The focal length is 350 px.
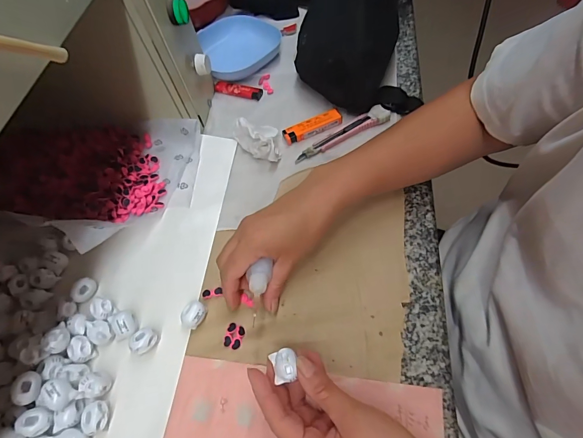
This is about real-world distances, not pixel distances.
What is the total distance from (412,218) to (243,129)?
235 millimetres

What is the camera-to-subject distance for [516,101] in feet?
0.971

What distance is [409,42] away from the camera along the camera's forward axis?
533mm

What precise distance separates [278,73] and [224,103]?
0.100m

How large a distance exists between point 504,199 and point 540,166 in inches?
3.39

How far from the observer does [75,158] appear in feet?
1.498

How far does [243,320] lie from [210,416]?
87 millimetres

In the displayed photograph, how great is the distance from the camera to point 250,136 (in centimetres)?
44.3

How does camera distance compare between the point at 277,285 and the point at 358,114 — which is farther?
the point at 358,114

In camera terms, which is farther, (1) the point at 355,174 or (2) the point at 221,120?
(2) the point at 221,120

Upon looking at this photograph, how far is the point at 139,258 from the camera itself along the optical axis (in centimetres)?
39.0

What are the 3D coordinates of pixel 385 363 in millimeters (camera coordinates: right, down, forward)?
(85, 131, 314)

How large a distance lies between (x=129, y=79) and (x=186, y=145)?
4.05 inches

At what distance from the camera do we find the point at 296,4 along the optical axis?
61.8 centimetres

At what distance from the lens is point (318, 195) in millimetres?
330

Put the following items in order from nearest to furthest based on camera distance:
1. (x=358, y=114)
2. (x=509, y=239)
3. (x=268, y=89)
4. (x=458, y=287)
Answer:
(x=509, y=239) → (x=458, y=287) → (x=358, y=114) → (x=268, y=89)

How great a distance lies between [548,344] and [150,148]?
46.5 cm

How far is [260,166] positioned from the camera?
1.463 feet

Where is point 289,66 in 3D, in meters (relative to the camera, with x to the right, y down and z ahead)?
(-0.003, -0.236, 0.535)

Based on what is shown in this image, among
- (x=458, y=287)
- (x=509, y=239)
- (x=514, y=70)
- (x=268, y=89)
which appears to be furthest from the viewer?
(x=268, y=89)

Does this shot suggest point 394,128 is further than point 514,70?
Yes

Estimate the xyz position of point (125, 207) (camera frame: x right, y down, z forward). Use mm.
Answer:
(-195, -13, 408)

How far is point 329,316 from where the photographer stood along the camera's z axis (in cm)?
34.4
